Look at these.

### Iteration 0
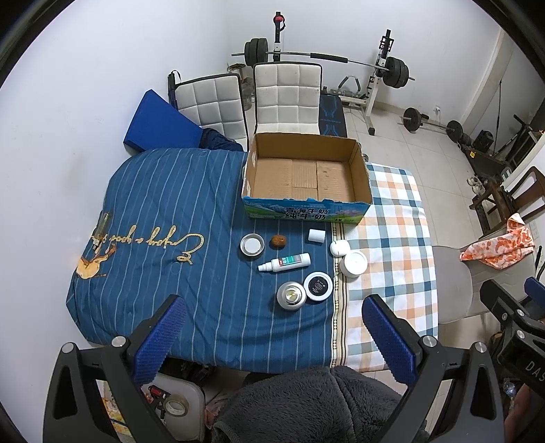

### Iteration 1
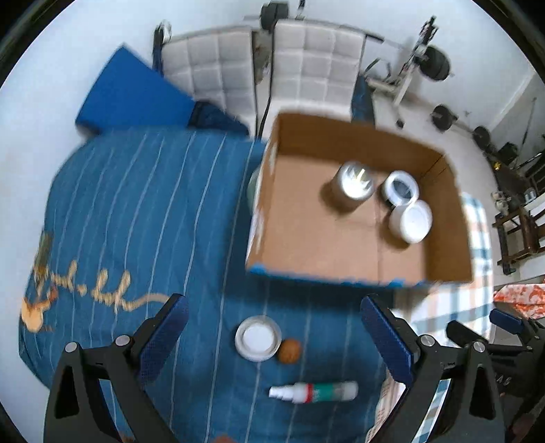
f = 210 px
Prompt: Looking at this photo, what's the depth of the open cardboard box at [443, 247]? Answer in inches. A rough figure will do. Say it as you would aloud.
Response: Eleven inches

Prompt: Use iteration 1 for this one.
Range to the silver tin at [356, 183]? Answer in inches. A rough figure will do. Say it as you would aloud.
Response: Thirteen inches

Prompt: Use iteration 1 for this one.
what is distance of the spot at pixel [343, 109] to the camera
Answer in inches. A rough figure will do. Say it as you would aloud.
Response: Thirty-six inches

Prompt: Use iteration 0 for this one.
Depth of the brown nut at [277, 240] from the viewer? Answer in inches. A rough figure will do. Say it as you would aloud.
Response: Twenty-one inches

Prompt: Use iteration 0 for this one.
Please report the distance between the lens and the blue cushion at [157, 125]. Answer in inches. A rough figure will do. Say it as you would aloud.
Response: Thirty-one inches

